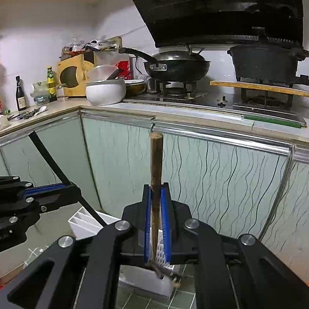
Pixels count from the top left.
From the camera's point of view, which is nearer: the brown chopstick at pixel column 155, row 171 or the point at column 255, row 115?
brown chopstick at pixel column 155, row 171
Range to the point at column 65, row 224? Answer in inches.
36.1
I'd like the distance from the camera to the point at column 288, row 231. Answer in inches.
16.6
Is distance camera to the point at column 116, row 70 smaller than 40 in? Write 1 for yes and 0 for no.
1
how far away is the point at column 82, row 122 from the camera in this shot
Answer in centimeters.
87.3
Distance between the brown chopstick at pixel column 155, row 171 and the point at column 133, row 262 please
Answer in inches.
2.1
